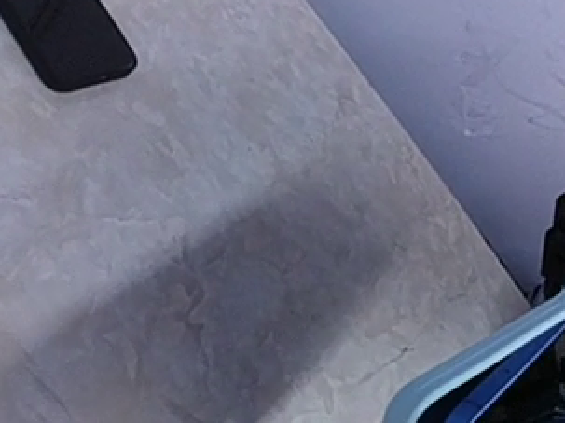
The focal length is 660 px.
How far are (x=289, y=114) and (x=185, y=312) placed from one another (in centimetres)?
23.4

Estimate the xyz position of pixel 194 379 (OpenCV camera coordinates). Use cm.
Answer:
(-4.7, 8.7, 33.8)

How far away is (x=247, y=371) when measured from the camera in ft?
1.189

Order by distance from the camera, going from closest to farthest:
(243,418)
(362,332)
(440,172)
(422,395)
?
1. (422,395)
2. (243,418)
3. (362,332)
4. (440,172)

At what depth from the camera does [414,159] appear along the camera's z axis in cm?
65.1

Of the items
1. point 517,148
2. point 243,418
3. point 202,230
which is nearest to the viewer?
point 243,418

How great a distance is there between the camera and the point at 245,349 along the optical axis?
0.372 metres

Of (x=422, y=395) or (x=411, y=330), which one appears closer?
(x=422, y=395)

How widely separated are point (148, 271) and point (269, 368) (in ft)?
0.295

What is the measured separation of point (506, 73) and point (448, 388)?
571 mm

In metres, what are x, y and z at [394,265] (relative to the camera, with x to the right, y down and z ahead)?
(0.089, 0.043, 0.521)

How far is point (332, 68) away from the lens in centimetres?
63.4

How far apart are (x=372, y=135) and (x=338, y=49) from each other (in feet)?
0.366

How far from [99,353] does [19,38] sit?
201 mm

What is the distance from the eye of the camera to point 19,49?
37.8 centimetres

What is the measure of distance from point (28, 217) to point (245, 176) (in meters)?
0.172

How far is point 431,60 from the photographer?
28.25 inches

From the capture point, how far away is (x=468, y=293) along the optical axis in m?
0.581

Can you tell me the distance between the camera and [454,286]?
1.864 ft

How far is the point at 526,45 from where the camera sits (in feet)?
2.152

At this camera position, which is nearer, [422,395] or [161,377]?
[422,395]

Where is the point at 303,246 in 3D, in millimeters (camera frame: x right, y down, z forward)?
(14, 24, 457)

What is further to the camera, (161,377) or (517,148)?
(517,148)
